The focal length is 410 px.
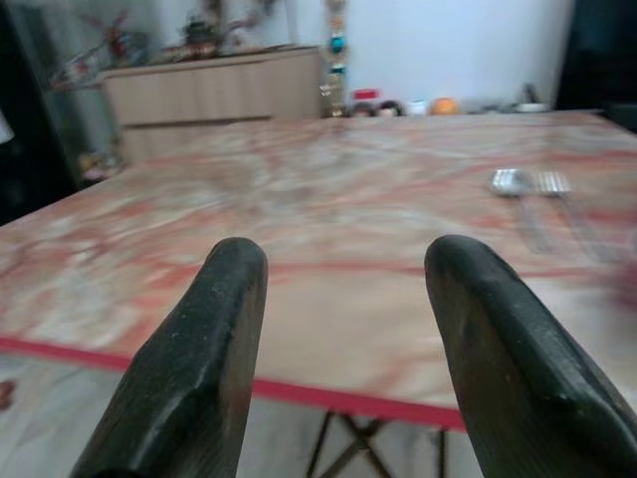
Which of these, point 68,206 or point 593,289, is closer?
point 593,289

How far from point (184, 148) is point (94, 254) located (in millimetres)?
515

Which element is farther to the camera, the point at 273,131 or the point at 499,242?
the point at 273,131

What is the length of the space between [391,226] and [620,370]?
0.809 feet

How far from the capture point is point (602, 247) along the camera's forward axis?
36.5 centimetres

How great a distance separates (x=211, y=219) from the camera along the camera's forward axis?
51.0 centimetres

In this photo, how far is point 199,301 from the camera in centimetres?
7.0

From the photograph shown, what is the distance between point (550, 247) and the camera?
1.225 feet

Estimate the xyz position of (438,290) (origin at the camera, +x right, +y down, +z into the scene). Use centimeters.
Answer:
(3.0, 1.3, 9.9)

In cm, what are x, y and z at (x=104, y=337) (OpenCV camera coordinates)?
(-16.7, 7.8, 31.8)

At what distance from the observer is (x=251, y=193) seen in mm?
584

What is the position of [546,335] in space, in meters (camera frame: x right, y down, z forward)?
(0.036, 0.015, 0.062)

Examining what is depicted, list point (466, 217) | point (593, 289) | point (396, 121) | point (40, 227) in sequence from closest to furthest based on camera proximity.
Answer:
point (593, 289) → point (466, 217) → point (40, 227) → point (396, 121)

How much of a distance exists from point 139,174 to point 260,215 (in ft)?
1.309

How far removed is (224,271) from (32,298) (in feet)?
1.291

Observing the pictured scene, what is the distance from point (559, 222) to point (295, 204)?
0.306m

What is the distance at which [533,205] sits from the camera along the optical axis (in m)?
0.461

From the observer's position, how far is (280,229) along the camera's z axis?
1.514 ft

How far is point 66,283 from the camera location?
0.400 meters

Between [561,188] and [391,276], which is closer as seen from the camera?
[391,276]

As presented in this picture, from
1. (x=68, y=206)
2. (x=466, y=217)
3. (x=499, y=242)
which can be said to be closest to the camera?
(x=499, y=242)

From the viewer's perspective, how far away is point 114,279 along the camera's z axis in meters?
0.397

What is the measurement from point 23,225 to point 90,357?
14.03 inches
